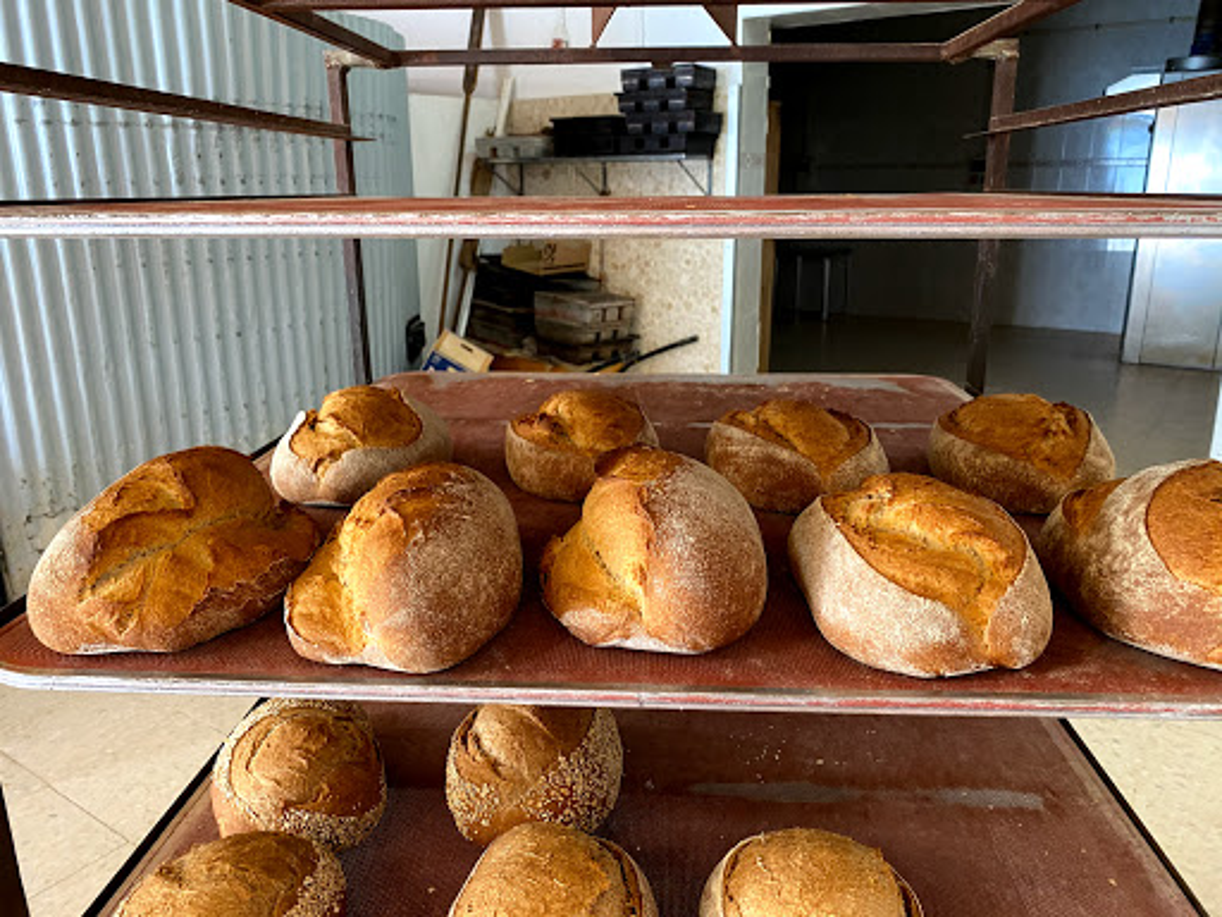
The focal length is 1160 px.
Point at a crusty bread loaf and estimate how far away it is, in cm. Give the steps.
Pixel: (168, 557)
Edges: (29, 612), (297, 509)
Span in the image = √((297 − 29)² + (612 − 509)²) = 287 px
True span ≈ 19.0 cm
Distance = focal length × true span ÷ span in the image = 1160 × 19.0 ÷ 287 = 76.8 cm
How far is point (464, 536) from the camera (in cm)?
76.6
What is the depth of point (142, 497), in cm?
78.2
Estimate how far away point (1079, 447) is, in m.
0.872
